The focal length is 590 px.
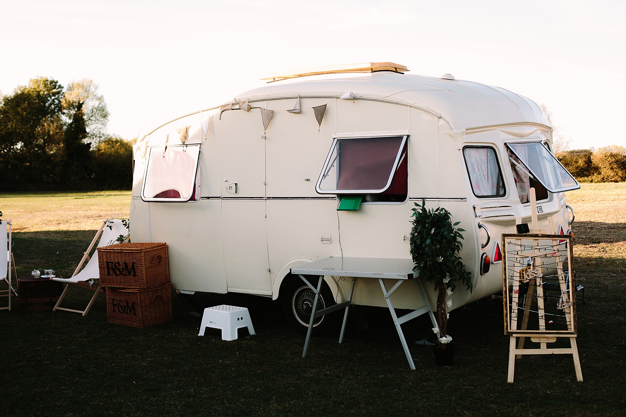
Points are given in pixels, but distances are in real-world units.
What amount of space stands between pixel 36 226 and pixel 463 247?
14.9 m

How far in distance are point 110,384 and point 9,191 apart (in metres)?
43.5

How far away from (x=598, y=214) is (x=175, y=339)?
45.1ft

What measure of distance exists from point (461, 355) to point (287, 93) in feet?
9.99

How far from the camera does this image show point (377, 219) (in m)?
5.45

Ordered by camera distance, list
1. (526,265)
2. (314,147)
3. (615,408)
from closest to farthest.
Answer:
(615,408) < (526,265) < (314,147)

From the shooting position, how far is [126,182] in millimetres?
45281

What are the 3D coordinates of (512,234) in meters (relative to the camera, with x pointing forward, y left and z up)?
(4.47, -1.53, -0.20)

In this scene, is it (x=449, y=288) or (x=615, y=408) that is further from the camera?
(x=449, y=288)

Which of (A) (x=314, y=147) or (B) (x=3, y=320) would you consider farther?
(B) (x=3, y=320)

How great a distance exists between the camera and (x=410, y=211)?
529 centimetres

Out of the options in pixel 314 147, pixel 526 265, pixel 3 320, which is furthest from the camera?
pixel 3 320

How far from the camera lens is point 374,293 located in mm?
5488

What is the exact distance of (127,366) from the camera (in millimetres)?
5211

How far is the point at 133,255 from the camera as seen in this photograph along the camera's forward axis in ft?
21.1

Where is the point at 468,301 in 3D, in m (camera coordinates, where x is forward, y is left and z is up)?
(5.14, -1.37, -0.82)

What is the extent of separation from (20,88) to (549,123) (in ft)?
177

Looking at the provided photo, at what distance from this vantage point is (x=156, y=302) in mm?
6605

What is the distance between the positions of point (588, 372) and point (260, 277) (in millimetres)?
3175

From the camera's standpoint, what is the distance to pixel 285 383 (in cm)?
469

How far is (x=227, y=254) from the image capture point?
6.32 m

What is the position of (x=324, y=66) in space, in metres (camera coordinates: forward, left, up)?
(6.47, -0.13, 1.57)

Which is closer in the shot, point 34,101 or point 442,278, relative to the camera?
point 442,278
